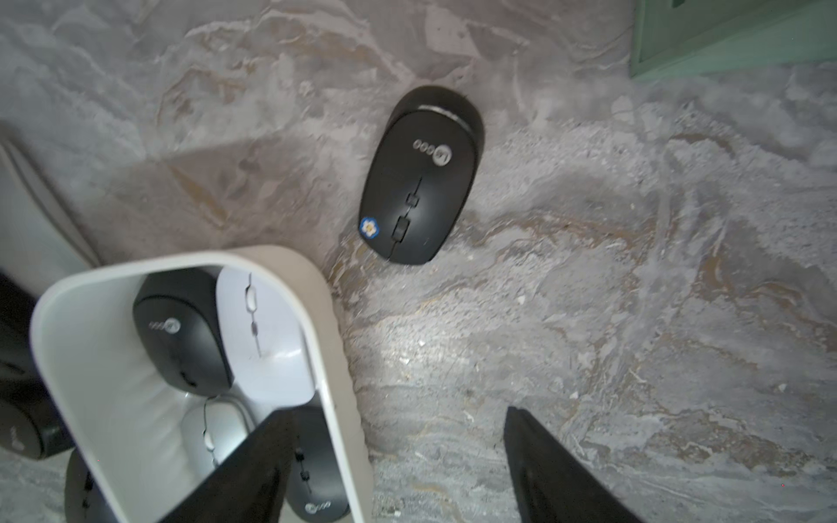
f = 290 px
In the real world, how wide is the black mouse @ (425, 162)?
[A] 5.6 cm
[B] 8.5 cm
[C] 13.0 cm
[A]
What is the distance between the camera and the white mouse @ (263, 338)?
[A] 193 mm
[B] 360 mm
[A]
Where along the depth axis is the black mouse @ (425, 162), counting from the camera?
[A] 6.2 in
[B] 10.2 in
[A]
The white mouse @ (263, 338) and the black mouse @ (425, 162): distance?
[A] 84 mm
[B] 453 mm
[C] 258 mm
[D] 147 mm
[D]
